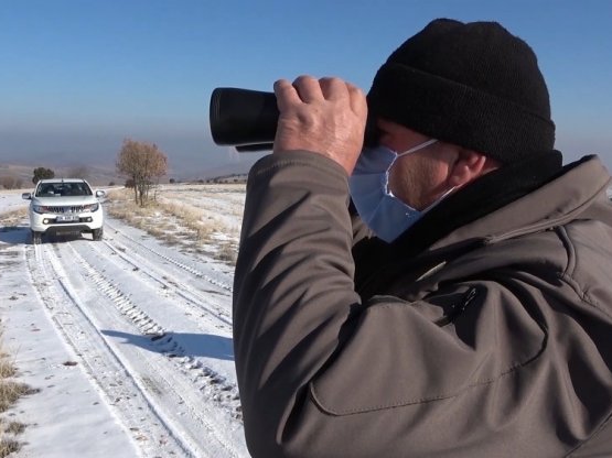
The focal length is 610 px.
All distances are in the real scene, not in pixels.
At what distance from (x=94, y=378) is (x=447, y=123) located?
4.64 m

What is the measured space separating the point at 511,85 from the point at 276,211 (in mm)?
499

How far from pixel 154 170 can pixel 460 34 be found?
2684cm

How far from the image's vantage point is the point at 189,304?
7.58 metres

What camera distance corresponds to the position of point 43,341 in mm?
6123

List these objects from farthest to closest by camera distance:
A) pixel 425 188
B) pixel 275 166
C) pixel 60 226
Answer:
pixel 60 226 → pixel 425 188 → pixel 275 166

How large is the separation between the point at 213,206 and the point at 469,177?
1143 inches

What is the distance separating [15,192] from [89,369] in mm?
45229

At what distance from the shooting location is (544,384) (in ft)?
2.81

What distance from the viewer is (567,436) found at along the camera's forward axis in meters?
0.88

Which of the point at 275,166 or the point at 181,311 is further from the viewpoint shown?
the point at 181,311

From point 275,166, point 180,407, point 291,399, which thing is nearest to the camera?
point 291,399

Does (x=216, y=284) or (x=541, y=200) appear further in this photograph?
(x=216, y=284)

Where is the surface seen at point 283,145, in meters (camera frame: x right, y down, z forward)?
(-0.04, -0.14, 1.01)

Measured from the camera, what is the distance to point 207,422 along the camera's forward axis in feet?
13.8

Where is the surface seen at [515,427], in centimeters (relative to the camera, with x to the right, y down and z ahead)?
(29, 28, 85)

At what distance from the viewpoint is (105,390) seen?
188 inches

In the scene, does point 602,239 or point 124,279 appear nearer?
point 602,239

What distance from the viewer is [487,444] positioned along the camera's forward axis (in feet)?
2.79

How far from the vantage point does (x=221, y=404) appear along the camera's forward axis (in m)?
4.47

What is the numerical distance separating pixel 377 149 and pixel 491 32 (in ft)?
0.99

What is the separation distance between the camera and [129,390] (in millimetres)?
4777

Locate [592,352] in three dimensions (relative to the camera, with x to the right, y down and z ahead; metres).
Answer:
(0.41, 0.18, 0.87)
